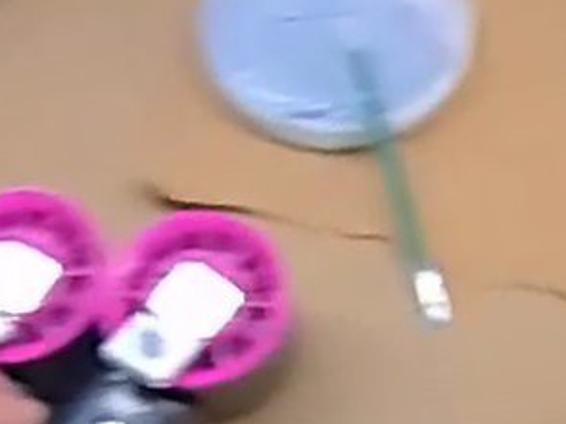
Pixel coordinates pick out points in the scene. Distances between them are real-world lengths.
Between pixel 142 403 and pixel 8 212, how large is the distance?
3.00 inches

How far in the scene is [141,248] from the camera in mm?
442

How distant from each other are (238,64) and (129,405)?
5.97 inches

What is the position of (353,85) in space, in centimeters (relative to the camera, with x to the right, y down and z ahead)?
(2.6, -4.7, 51.1)

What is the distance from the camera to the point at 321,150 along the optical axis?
1.697 feet

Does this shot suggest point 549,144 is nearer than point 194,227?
No

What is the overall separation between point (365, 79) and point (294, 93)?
2.9 cm

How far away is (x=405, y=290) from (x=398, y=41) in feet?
0.319

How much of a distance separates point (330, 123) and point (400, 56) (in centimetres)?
3.6

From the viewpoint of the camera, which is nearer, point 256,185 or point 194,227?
point 194,227

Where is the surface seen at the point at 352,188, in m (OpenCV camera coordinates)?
(0.026, -0.009, 0.509)

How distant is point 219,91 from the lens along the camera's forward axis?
52.8 cm

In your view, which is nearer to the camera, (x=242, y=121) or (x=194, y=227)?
(x=194, y=227)

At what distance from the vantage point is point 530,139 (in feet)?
1.714

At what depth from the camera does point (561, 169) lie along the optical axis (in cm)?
51.3

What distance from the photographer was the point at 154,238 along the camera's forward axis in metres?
0.445

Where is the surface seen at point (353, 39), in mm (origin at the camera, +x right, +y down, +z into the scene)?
(26, -65, 513)

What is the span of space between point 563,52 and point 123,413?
228mm

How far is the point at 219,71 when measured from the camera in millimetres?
526

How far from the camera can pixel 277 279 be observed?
0.443 metres

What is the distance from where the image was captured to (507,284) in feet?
1.613
